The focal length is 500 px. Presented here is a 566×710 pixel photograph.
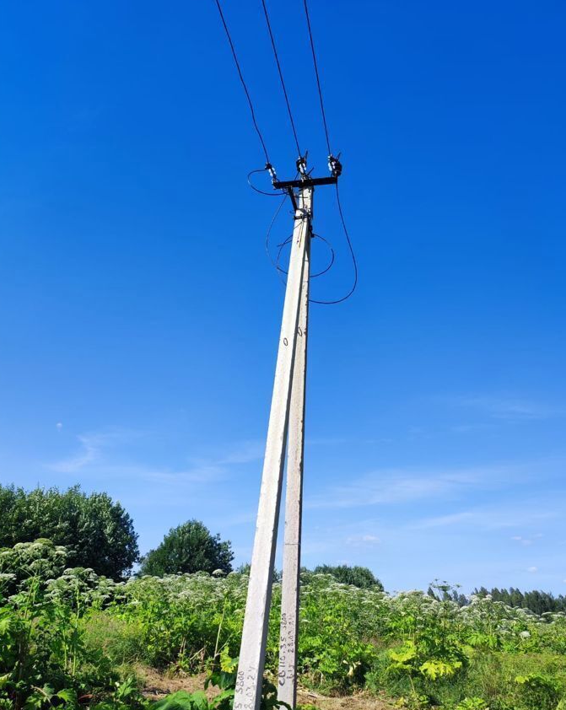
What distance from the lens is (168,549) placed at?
38.5 m

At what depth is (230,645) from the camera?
25.3ft

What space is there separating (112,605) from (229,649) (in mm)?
3000

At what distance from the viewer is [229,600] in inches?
343

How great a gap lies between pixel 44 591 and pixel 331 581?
6255 millimetres

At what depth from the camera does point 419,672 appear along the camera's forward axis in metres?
6.85

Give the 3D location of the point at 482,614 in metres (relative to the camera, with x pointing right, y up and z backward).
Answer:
(3.77, -4.89, -9.55)

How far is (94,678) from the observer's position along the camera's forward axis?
539 centimetres

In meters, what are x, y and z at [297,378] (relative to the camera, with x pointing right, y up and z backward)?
(0.16, -0.26, -5.75)

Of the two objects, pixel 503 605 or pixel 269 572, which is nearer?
pixel 269 572

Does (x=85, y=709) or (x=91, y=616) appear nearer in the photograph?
(x=85, y=709)

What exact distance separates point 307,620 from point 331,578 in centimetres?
301

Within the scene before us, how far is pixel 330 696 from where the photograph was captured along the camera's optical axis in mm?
6629

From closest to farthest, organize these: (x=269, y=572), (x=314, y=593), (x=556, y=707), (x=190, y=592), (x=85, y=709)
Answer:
(x=269, y=572) → (x=85, y=709) → (x=556, y=707) → (x=190, y=592) → (x=314, y=593)

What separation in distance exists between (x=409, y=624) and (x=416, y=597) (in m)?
1.26

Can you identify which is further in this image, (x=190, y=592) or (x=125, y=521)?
(x=125, y=521)

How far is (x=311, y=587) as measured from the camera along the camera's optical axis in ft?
35.6

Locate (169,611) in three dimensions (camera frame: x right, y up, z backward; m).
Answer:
(-1.81, -4.07, -7.97)

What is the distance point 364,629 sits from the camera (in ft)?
29.4

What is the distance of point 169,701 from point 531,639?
7.84 m

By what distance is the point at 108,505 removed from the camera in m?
34.6

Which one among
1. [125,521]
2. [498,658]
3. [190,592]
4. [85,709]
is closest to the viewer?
[85,709]

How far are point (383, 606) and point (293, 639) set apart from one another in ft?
17.0
